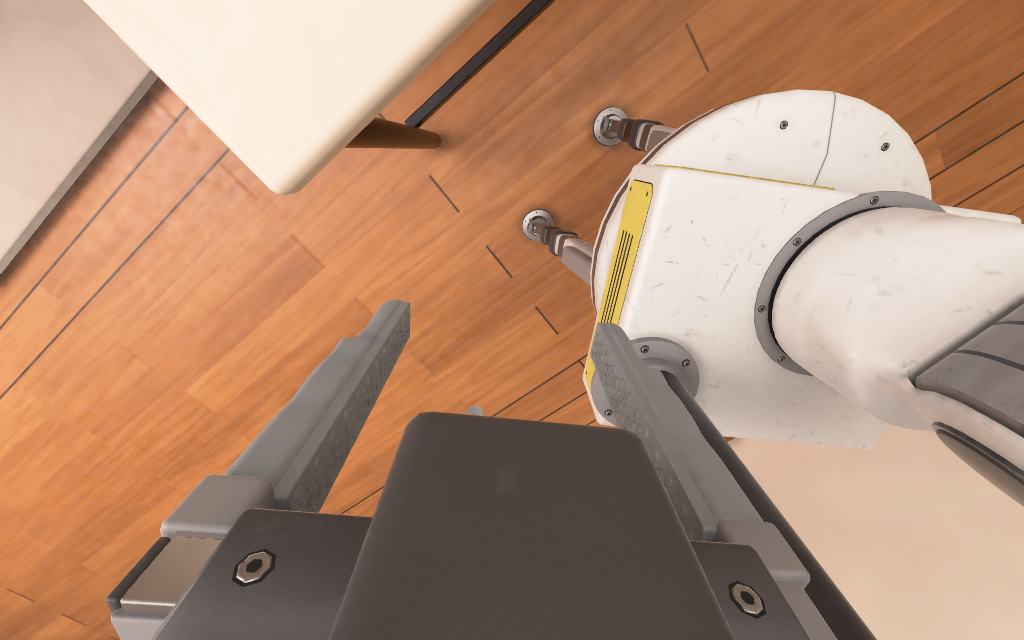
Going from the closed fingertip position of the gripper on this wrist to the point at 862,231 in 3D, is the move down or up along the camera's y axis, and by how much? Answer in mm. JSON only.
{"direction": "up", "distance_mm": 61}

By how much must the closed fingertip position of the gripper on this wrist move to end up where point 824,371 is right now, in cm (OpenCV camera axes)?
(21.5, 3.1, 8.9)

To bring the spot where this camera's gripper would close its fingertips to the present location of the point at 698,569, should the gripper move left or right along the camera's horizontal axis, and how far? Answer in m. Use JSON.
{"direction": "right", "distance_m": 0.021}

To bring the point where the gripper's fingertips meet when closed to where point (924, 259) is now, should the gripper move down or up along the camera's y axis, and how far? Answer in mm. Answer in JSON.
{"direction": "up", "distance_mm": 39}

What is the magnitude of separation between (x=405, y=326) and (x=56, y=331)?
6.104 ft

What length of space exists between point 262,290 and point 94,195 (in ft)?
1.643

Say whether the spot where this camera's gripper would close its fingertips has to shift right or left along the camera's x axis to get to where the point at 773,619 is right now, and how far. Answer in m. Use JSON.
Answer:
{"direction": "right", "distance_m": 0.039}

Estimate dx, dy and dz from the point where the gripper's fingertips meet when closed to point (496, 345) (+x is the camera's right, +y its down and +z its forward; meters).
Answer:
(-0.050, 0.085, 1.160)

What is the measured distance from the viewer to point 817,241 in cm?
26.8

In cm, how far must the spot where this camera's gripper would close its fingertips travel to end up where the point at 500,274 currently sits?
106.7

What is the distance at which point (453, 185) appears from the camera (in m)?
1.112

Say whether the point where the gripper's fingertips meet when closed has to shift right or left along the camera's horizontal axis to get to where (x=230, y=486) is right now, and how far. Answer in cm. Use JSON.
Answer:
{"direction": "left", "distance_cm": 4.7}

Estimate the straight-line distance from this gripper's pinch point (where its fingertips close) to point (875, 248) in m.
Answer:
0.242

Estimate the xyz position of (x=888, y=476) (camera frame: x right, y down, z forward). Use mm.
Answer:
(1107, 460, 1122)

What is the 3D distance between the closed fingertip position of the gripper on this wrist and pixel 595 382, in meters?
0.172

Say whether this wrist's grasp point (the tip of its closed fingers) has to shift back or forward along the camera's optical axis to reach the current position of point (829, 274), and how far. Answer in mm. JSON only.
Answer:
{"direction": "forward", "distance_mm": 80}

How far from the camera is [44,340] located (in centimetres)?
129.2

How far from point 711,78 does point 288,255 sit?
131.4cm

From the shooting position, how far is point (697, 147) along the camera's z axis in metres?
0.342

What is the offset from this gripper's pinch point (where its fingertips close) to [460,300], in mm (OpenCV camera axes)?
(-166, -68, 1089)
